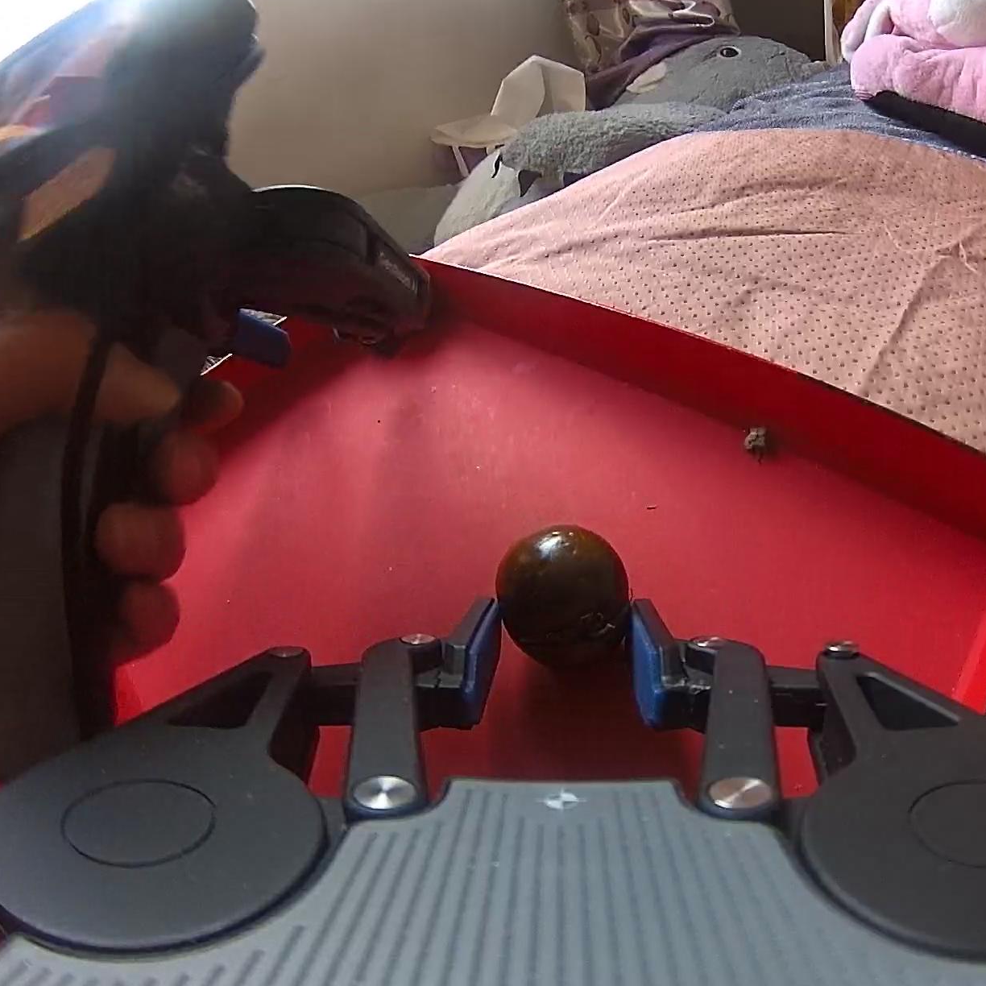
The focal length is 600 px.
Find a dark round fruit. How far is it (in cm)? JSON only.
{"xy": [565, 610], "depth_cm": 12.8}
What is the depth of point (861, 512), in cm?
18.7
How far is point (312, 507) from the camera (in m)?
0.234
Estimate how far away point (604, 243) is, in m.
0.333
